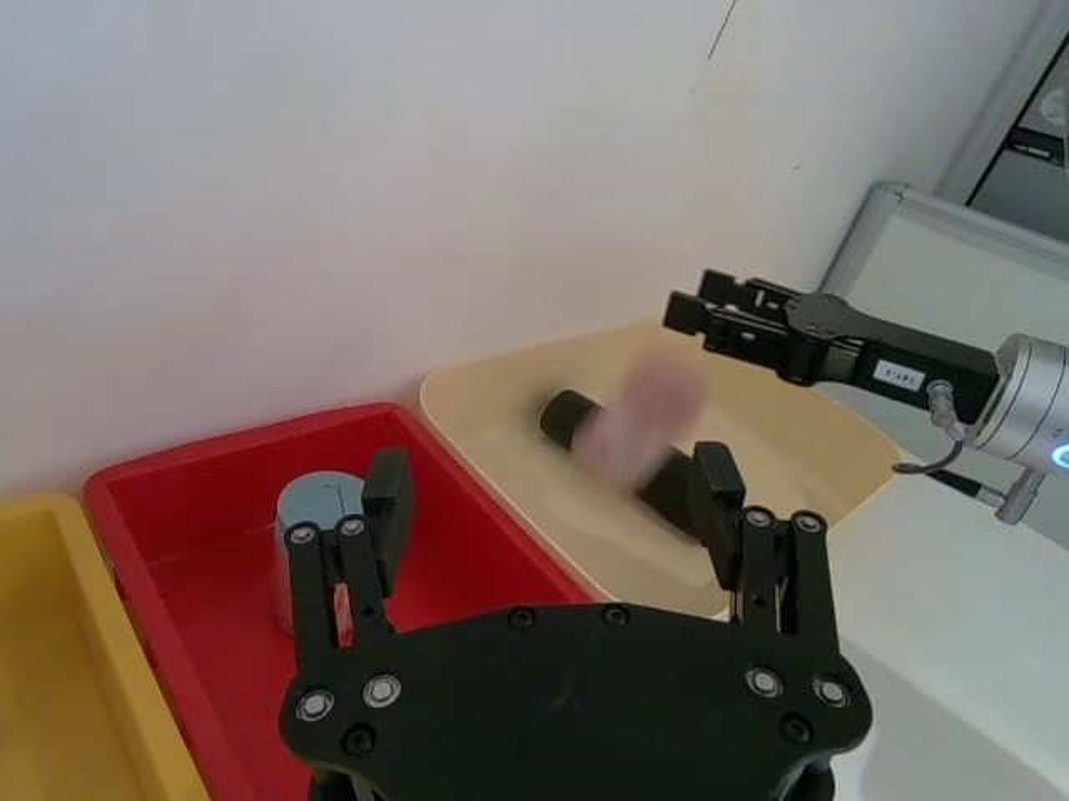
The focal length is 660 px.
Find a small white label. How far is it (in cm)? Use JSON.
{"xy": [899, 374], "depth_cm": 31.5}
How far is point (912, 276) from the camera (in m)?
0.790
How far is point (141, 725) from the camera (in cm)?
24.1
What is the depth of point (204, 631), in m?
0.342
